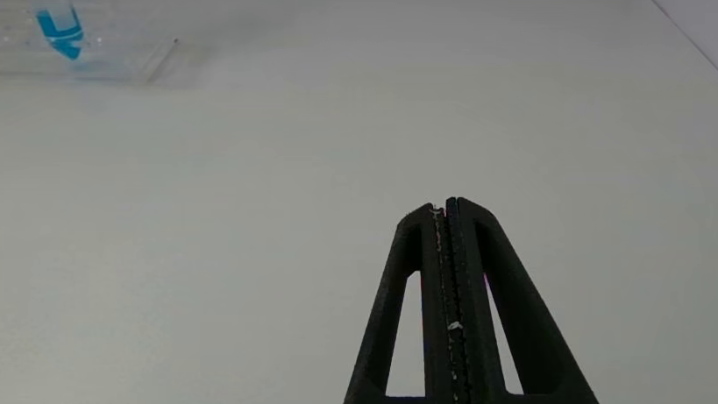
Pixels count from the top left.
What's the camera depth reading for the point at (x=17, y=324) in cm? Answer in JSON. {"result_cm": 31.2}
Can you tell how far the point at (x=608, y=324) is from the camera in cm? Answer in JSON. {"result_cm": 29.5}
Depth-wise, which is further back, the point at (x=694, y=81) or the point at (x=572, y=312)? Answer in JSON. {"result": "point at (x=694, y=81)"}
